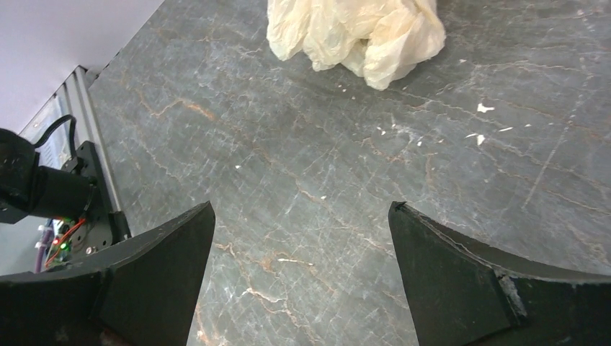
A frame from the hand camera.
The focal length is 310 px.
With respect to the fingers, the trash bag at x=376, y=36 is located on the right.
